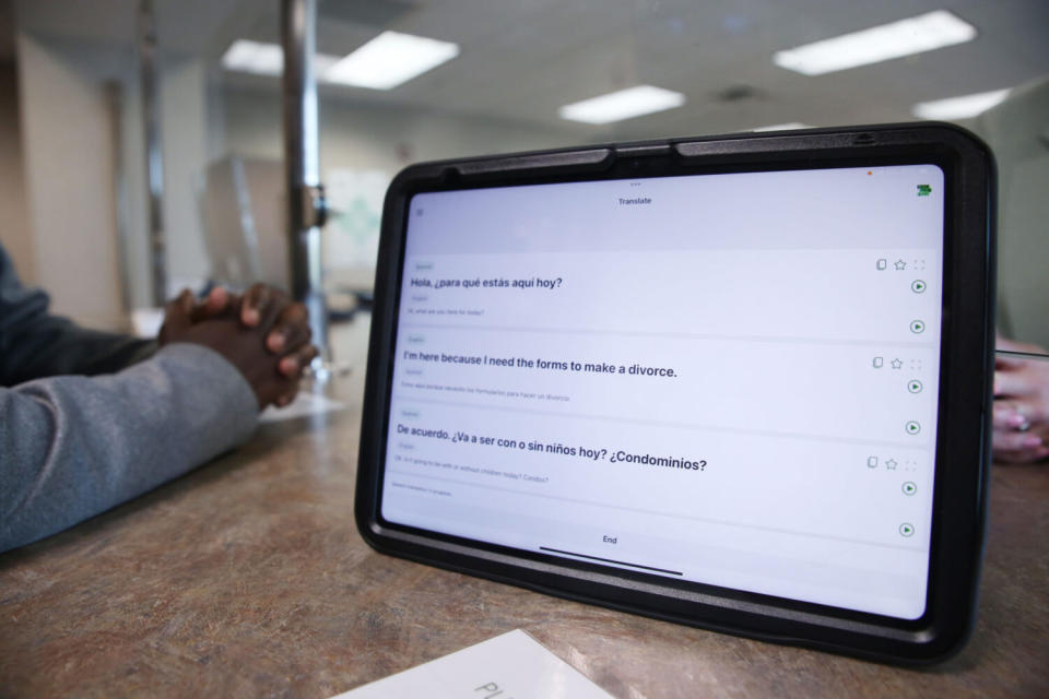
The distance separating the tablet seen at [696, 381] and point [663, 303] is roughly 3.6 centimetres.
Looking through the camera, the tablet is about 28.9 centimetres away.
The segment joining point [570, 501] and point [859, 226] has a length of 16.2 centimetres.
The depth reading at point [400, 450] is 33.3 centimetres.
